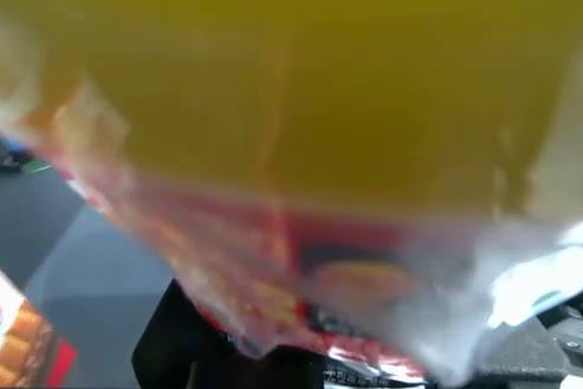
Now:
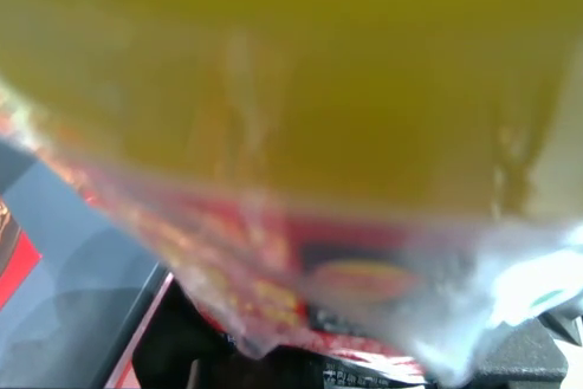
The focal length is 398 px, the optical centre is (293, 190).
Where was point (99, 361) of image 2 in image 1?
out of view
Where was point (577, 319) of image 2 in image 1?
out of view
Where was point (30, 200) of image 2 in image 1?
[58, 284]
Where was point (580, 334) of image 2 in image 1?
out of view
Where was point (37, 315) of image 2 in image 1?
out of view
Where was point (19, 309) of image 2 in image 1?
out of view
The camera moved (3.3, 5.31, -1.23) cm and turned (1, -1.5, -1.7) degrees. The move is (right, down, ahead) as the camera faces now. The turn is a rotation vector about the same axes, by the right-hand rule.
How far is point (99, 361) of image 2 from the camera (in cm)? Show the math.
In image 1: out of view, so can't triangulate
Depth: about 21.8 cm
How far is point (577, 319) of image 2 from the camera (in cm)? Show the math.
In image 1: out of view, so can't triangulate
Depth: about 37.7 cm
